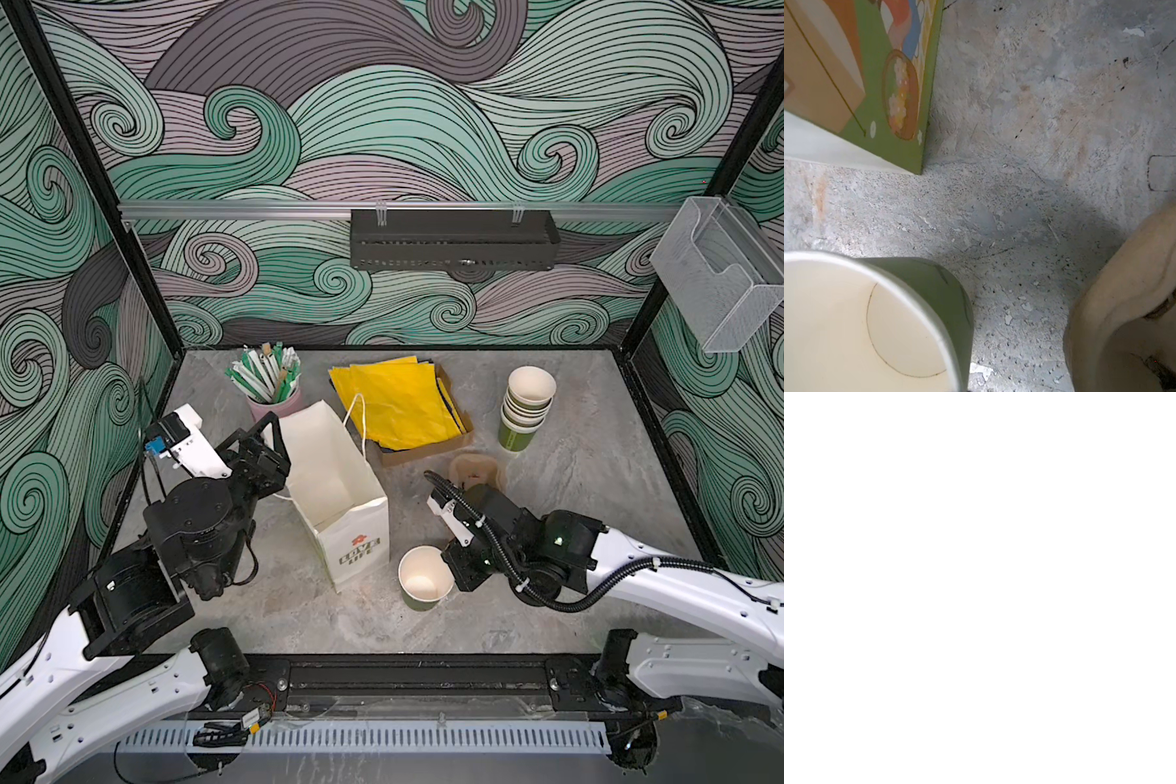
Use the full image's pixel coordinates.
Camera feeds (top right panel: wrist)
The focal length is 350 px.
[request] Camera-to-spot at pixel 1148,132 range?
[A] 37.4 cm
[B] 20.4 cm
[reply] B
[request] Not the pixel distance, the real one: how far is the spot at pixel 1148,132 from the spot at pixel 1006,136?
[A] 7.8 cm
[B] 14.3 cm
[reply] A
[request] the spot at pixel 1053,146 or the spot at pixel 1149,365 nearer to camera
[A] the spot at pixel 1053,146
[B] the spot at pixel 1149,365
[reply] B
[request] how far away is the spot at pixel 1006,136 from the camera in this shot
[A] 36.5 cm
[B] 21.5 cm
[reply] B
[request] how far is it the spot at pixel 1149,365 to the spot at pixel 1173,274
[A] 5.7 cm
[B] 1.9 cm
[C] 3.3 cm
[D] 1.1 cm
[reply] A
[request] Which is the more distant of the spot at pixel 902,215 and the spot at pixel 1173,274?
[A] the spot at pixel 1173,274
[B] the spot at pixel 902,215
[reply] B
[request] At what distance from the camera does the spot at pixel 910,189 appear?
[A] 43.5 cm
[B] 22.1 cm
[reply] B
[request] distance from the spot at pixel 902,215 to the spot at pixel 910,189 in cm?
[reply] 1.6 cm
